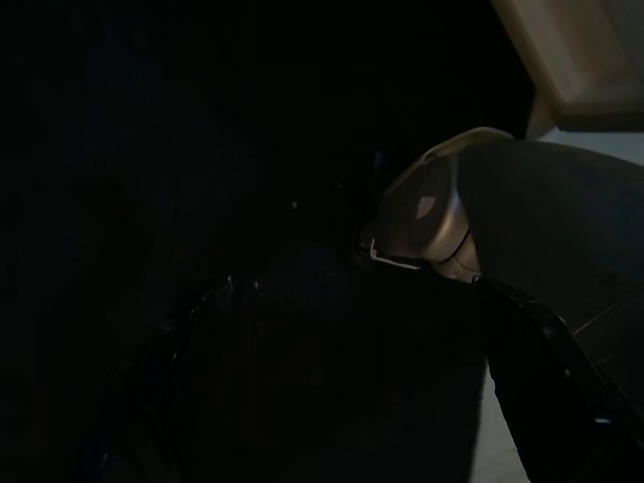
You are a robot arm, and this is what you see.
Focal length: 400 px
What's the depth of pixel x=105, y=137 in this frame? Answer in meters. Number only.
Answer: 0.541
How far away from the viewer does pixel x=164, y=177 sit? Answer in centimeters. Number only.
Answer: 56.3
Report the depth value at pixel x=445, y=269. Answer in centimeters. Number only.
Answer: 28.1
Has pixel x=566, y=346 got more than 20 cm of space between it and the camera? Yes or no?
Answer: no
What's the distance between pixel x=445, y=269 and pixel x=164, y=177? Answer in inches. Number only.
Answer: 17.0
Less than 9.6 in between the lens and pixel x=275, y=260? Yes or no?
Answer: no
